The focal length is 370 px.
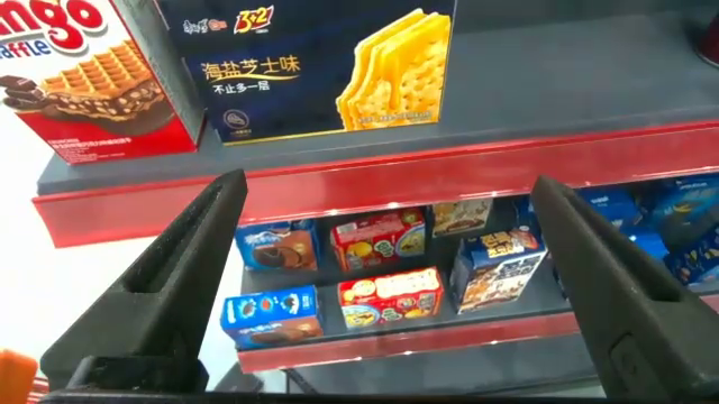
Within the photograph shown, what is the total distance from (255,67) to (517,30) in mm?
254

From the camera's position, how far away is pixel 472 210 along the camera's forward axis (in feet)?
1.96

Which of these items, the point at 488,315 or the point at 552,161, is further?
the point at 488,315

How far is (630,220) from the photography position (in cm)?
55.5

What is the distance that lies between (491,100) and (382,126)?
87 millimetres

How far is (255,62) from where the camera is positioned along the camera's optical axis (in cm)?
21.5

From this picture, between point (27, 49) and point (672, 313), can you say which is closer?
point (672, 313)

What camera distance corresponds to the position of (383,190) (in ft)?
0.86

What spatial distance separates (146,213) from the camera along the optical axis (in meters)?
0.27

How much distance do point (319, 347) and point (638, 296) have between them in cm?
53.9

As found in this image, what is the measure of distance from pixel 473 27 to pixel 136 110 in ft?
0.96

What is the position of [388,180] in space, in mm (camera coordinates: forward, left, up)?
(260, -19, 19)

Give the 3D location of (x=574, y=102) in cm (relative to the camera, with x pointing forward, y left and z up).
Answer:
(27.5, -15.9, 7.8)

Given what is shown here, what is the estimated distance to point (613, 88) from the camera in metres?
0.28

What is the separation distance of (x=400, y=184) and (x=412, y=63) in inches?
3.18

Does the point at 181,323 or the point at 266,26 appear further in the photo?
the point at 266,26

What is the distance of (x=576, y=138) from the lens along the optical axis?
10.14 inches

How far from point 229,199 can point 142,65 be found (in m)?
0.15

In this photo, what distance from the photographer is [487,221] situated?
2.070 feet

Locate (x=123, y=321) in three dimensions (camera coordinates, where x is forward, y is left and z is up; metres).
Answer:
(0.072, 0.047, -0.022)

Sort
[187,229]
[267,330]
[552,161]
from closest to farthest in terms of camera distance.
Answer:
[187,229] → [552,161] → [267,330]

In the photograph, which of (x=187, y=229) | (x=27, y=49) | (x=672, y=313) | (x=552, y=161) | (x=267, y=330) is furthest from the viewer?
(x=267, y=330)

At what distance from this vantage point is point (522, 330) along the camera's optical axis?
0.58 metres
